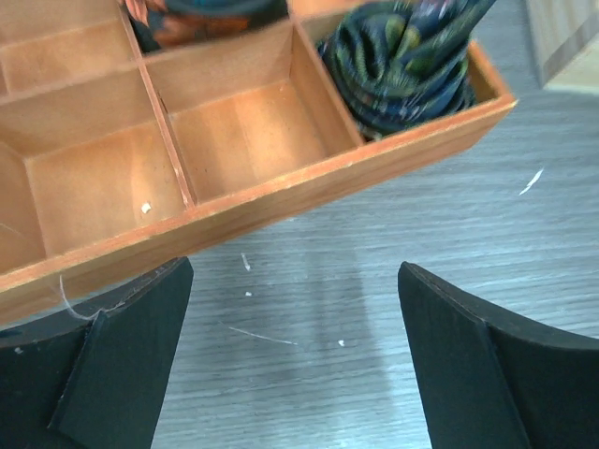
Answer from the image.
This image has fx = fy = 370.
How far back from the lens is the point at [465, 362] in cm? 9.0 centimeters
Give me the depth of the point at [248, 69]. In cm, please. 21.2 centimeters
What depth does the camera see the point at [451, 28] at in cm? 16.2 centimeters
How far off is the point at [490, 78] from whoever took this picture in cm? 19.4 centimeters
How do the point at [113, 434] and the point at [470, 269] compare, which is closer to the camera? the point at [113, 434]
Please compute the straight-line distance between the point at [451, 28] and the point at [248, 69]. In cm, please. 10.9 centimeters
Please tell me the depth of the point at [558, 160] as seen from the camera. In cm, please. 23.8 centimeters
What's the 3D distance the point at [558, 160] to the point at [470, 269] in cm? 10.3 centimeters
